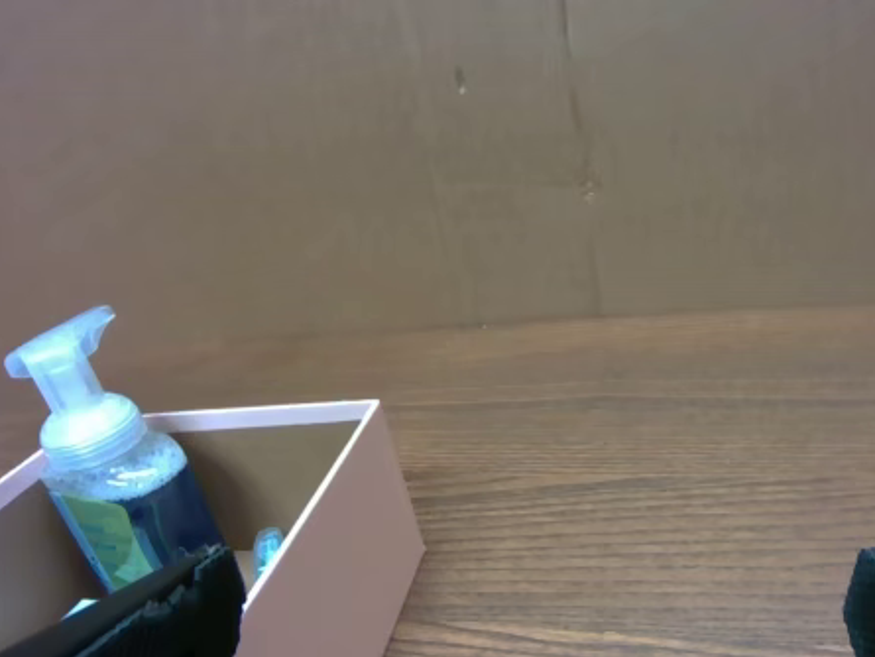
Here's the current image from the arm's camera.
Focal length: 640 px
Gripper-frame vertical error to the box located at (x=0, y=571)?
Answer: down by 15.7cm
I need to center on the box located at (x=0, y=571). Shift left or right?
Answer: left
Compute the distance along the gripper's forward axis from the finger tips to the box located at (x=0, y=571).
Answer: 16.5cm
